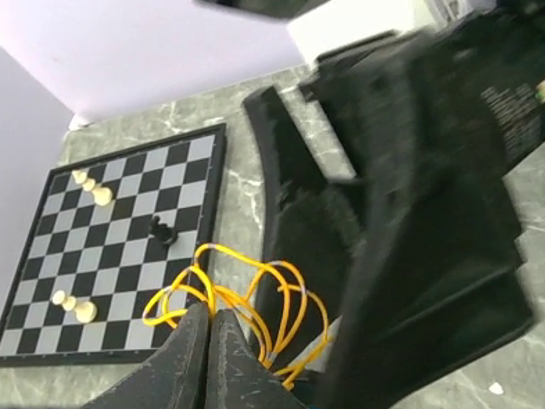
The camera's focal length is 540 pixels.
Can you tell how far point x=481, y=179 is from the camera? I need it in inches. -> 6.6 inches.
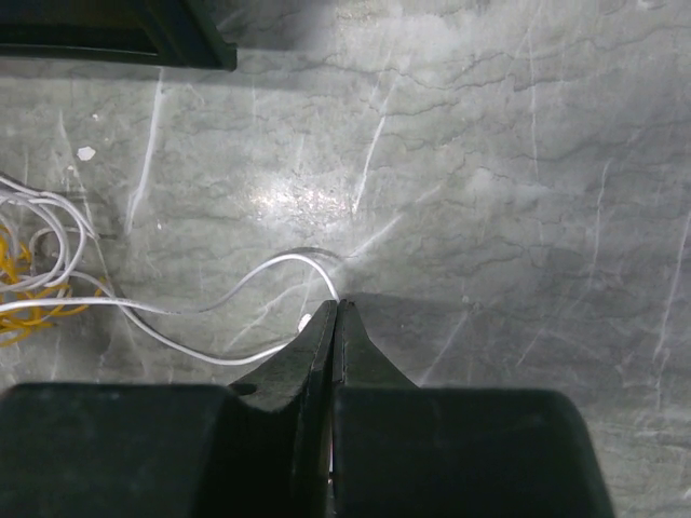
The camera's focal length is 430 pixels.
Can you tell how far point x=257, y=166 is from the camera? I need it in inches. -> 5.7 inches.
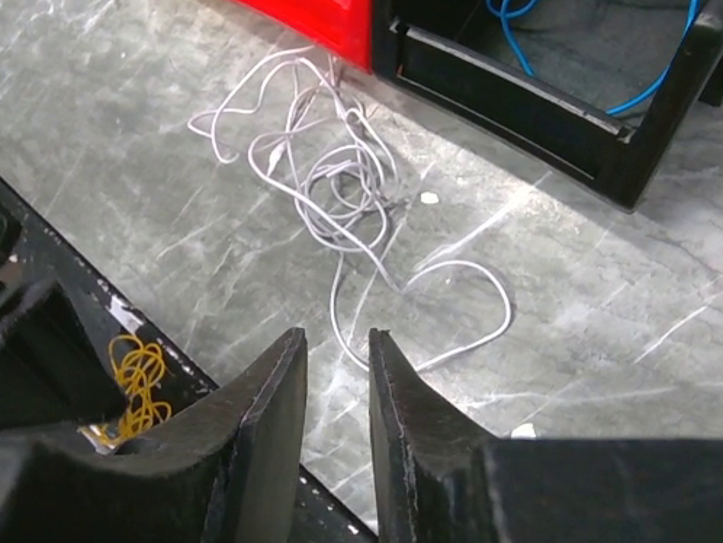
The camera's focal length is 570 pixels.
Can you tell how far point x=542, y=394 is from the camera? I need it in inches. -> 8.7 inches.
